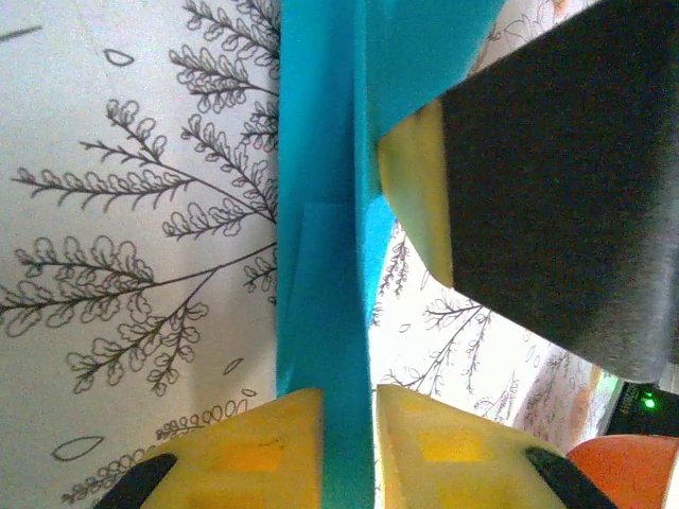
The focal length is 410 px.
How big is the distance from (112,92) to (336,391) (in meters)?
0.07

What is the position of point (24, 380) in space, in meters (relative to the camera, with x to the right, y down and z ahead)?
(-0.048, 0.019, 0.062)

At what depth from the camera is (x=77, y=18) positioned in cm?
6.2

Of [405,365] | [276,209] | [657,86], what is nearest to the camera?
[657,86]

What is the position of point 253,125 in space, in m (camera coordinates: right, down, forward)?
(-0.019, -0.027, 0.085)

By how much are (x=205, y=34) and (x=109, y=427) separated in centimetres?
7.3

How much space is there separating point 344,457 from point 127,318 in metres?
0.05

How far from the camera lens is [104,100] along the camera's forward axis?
66 mm

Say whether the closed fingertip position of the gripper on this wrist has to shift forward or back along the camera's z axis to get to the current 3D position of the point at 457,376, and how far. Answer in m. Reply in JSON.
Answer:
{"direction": "forward", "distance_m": 0.060}

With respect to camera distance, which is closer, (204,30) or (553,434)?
(204,30)

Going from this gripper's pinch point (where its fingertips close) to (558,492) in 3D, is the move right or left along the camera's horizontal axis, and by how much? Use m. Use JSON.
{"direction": "right", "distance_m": 0.026}

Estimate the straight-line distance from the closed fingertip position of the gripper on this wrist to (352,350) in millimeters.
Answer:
13

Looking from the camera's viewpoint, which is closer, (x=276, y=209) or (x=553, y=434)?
(x=276, y=209)

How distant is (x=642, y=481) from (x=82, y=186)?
235 mm

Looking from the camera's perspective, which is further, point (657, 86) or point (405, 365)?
point (405, 365)

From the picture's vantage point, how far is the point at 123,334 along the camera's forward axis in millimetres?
71

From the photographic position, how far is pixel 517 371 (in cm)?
19.2

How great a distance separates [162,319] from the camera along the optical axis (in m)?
0.08

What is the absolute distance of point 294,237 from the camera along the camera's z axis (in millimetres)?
92

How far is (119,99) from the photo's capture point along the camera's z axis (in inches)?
2.65

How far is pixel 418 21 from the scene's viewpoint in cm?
11.2

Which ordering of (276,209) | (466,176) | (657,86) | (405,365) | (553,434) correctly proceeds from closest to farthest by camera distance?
(657,86), (466,176), (276,209), (405,365), (553,434)

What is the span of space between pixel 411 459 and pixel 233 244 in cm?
5.2

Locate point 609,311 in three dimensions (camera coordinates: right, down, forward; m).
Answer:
(0.041, 0.009, 0.063)

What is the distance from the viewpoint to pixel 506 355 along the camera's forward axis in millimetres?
182

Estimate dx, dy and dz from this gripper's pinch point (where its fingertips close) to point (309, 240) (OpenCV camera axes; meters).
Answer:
(-0.009, -0.038, 0.000)

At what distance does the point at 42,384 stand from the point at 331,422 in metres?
0.06
